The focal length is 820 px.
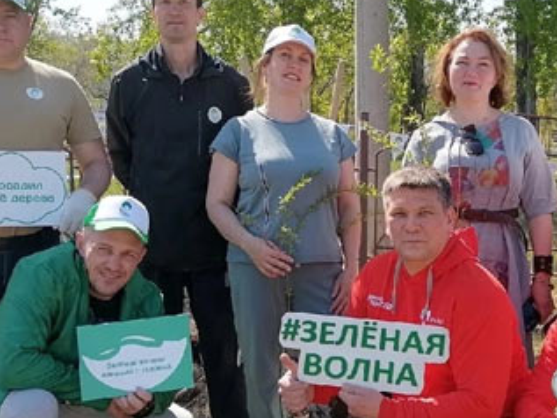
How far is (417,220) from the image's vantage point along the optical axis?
285 cm

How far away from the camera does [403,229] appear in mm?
2871

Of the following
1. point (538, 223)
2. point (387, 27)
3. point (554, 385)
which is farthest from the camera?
point (387, 27)

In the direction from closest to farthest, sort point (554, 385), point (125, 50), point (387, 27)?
point (554, 385), point (387, 27), point (125, 50)

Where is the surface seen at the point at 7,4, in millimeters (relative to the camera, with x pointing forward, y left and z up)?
(3462, 1087, 830)

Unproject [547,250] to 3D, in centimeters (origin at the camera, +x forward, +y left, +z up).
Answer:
(332, -112, -17)

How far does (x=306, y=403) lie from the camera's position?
117 inches

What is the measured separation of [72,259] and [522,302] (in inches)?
70.5

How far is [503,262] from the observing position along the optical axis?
129 inches

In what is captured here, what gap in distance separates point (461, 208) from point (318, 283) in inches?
27.1

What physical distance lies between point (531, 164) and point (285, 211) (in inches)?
40.6

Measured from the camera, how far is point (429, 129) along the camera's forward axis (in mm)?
3379

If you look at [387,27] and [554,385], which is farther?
[387,27]

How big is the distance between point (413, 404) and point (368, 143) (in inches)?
126

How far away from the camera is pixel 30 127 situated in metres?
3.50

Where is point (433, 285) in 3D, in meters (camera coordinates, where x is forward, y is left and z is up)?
(2.93, -0.56, -0.28)

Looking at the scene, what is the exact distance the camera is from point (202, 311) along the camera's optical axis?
379 cm

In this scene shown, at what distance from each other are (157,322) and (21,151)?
96 centimetres

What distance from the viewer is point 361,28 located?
546cm

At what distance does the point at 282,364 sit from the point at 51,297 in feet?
2.97

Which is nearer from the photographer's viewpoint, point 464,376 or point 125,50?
point 464,376

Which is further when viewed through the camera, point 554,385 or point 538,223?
point 538,223

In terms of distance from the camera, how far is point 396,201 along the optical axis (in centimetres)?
288
